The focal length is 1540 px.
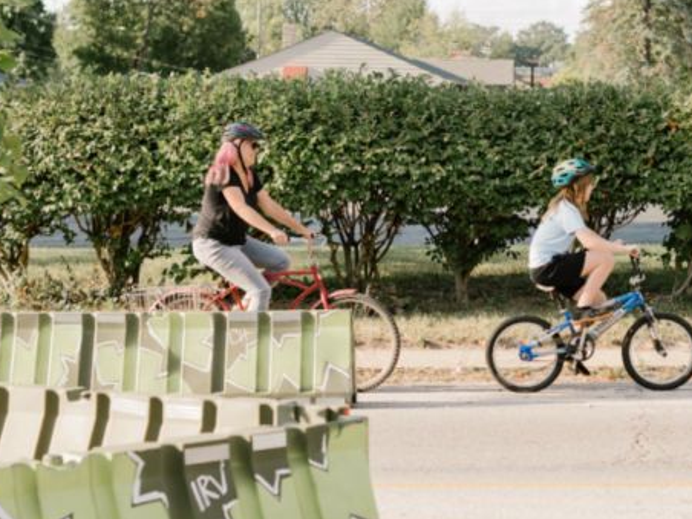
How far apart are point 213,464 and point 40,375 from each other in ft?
16.8

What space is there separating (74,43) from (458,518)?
72318 millimetres

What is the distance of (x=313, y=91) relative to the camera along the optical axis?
15.1m

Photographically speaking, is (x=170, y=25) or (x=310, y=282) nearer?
(x=310, y=282)

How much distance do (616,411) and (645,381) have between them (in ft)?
3.31

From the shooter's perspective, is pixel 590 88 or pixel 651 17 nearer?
pixel 590 88

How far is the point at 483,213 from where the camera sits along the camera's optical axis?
601 inches

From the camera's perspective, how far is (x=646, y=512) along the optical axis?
25.2 feet

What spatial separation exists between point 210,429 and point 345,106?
8.43 metres

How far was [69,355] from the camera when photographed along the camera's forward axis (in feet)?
36.5

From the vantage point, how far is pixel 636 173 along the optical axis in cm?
1493

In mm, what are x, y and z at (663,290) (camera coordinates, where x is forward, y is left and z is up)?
(16559, -3442, -339)

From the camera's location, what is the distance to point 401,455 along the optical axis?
9.40m

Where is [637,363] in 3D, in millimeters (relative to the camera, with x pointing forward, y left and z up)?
(11710, -2227, -800)

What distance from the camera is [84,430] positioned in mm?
7227

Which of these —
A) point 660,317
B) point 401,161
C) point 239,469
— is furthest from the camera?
point 401,161

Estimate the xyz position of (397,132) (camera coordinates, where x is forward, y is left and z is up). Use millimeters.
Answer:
(14989, -497, 1234)

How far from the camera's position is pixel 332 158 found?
14898 mm

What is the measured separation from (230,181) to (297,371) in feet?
5.12

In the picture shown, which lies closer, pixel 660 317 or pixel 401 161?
pixel 660 317

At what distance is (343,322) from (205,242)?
1309 millimetres

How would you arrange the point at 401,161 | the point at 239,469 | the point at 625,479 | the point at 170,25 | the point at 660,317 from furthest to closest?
1. the point at 170,25
2. the point at 401,161
3. the point at 660,317
4. the point at 625,479
5. the point at 239,469

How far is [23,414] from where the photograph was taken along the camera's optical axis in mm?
7488
